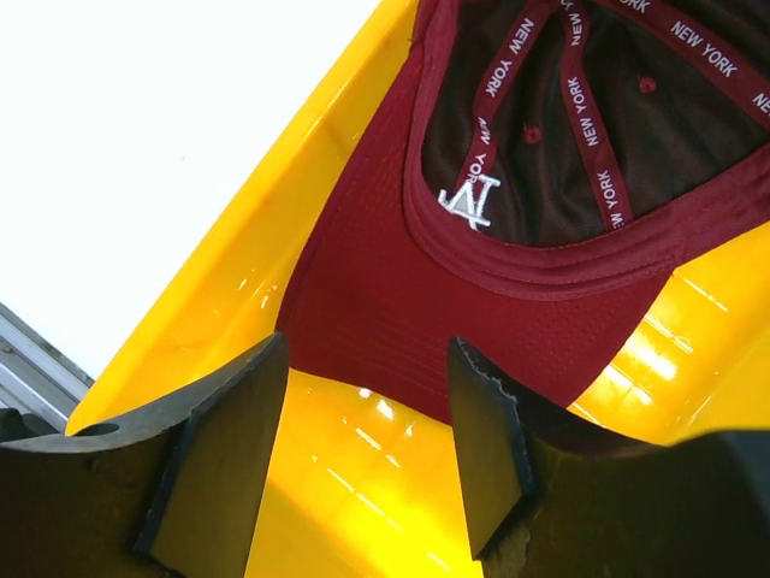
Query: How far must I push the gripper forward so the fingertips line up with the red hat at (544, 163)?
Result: 11.8cm
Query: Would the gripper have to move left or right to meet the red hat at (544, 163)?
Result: right
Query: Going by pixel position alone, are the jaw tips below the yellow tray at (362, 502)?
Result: no
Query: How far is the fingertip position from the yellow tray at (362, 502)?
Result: 13.8cm
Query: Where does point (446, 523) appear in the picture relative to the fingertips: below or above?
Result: below
